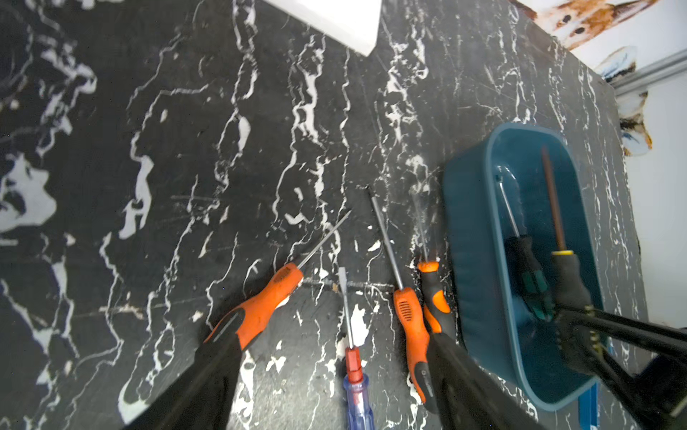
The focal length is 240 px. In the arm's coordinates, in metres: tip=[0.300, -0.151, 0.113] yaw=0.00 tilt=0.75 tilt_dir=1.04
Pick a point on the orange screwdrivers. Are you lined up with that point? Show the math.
Orange screwdrivers: at (259, 309)
Where the gripper would land if lowered vertically: (283, 303)
Gap right in the picture ≈ -0.017 m
Gap up in the picture ≈ -0.001 m
Picture right, in the arm's axes = (cos(yaw), sin(yaw)) = (cos(0.00), sin(0.00)) = (1.000, 0.000)
Picture up, in the arm's axes = (-sin(yaw), cos(yaw)) = (0.000, 1.000)
Move = gap right × picture right + gap up × picture up = -0.017 × (1.000, 0.000) + (-0.001) × (0.000, 1.000) = (-0.017, -0.001) m
Goal = tip + move = (0.300, -0.151) + (-0.017, -0.001) = (0.283, -0.152) m
Length of the move = √((-0.017)² + (-0.001)²) = 0.017 m
Lined up (within 0.02 m)? 0.017 < 0.02, so yes
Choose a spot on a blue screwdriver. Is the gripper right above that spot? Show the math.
Blue screwdriver: at (359, 395)
Where the gripper would land if lowered vertically: (283, 303)
Gap right in the picture ≈ 0.061 m
Gap up in the picture ≈ -0.068 m
Picture right, in the arm's axes = (cos(yaw), sin(yaw)) = (cos(0.00), sin(0.00)) = (1.000, 0.000)
Picture up, in the arm's axes = (-sin(yaw), cos(yaw)) = (0.000, 1.000)
Move = gap right × picture right + gap up × picture up = 0.061 × (1.000, 0.000) + (-0.068) × (0.000, 1.000) = (0.061, -0.068) m
Goal = tip + move = (0.300, -0.151) + (0.061, -0.068) = (0.361, -0.219) m
Length of the move = √(0.061² + (-0.068)²) = 0.091 m
Lined up (within 0.02 m)? 0.091 ≥ 0.02, so no
